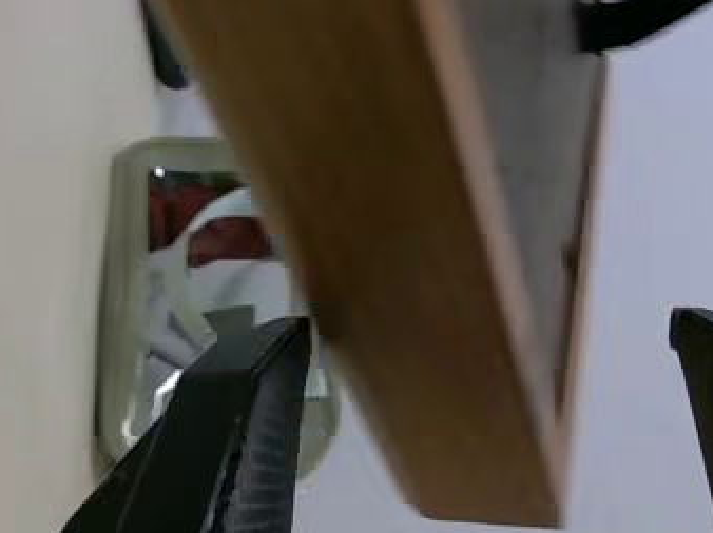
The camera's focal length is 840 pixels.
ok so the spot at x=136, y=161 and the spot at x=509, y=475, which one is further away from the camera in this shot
My answer is the spot at x=136, y=161.

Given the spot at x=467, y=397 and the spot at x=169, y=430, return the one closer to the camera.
The closer one is the spot at x=169, y=430.

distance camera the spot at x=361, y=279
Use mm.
That's 92 mm.

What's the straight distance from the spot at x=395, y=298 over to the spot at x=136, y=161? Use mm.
Best guess: 465 mm.

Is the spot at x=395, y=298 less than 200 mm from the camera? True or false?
true

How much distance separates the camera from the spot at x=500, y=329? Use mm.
The camera is 95 mm from the spot at x=500, y=329.

